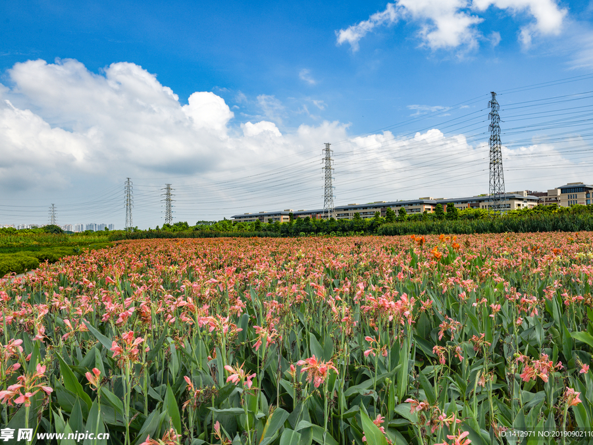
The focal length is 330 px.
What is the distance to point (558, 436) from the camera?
1.41 m

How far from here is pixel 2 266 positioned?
9.26m

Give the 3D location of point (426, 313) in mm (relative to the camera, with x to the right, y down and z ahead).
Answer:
(1005, 708, 2487)

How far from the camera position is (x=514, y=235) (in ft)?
30.7

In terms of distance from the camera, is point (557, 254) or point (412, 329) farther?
point (557, 254)

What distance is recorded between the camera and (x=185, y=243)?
431 inches

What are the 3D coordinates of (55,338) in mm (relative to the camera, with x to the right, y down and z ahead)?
(-1571, 761, 2182)

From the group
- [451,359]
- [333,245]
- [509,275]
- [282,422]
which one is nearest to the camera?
[282,422]

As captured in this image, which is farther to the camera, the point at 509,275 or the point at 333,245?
the point at 333,245

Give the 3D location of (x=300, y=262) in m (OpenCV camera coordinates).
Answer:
(0.05, 0.50, 4.07)

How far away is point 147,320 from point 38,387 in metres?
0.54

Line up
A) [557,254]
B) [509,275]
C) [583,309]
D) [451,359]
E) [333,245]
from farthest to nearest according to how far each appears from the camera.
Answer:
[333,245], [557,254], [509,275], [583,309], [451,359]

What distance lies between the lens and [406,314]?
187 cm

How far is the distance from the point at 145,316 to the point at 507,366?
200 cm

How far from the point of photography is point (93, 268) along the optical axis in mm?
4388

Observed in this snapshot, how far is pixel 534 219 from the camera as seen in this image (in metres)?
17.4

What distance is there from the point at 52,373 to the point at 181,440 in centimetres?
85

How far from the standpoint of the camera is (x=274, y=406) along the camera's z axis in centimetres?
160

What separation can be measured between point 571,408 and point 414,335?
0.91 metres

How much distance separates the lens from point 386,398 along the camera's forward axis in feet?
5.27

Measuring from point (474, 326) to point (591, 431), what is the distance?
888mm

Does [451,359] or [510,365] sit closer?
[510,365]

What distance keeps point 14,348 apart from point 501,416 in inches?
88.9
